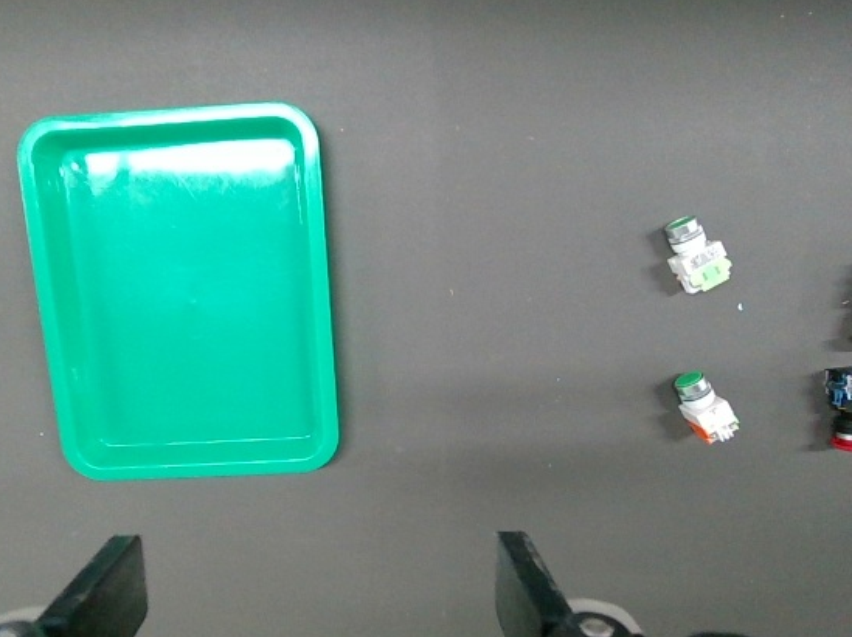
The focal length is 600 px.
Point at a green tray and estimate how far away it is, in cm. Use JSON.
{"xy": [174, 219], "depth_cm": 55.3}
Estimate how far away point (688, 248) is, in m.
0.524
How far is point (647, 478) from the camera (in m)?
0.591
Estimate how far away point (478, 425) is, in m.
0.585
